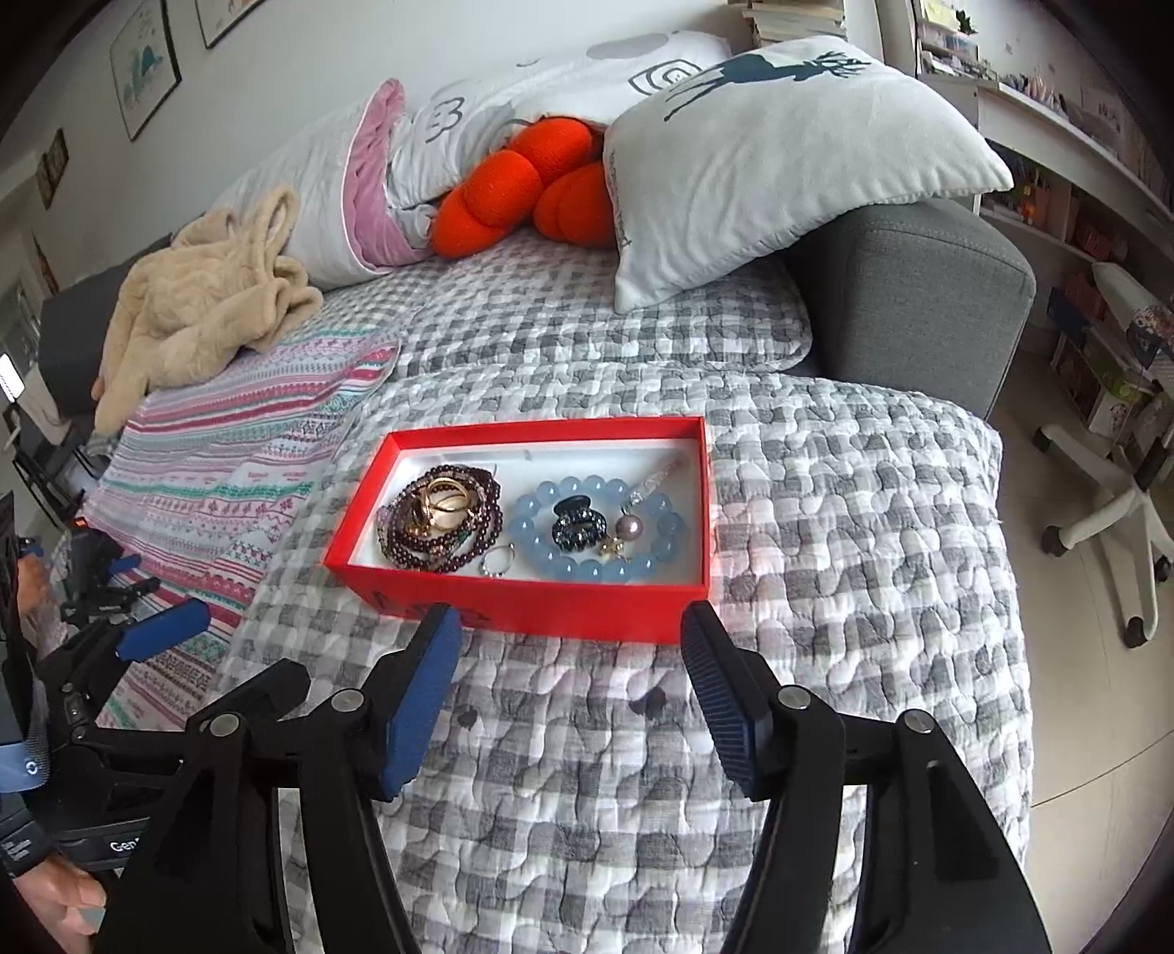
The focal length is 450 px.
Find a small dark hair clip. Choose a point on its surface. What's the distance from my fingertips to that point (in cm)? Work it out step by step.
Where the fingertips would meet: at (577, 620), depth ≈ 12.9 cm
Small dark hair clip: at (577, 525), depth ≈ 19.5 cm
Forward = object depth - fingertip depth = 19.5 - 12.9 = 6.6 cm
Right of the fingertips ≈ 0.0 cm
Down from the fingertips ≈ -2.4 cm
Distance = √(forward² + right² + down²) = √(6.6² + 0.0² + (-2.4)²) = 7.0 cm
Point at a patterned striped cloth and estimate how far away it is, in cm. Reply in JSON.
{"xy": [243, 470], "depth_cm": 44.8}
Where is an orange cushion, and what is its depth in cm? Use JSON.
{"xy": [507, 191], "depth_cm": 55.9}
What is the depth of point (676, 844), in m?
0.139
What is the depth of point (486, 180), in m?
0.547
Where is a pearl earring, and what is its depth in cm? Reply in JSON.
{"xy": [629, 530], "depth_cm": 19.4}
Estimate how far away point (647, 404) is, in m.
0.310
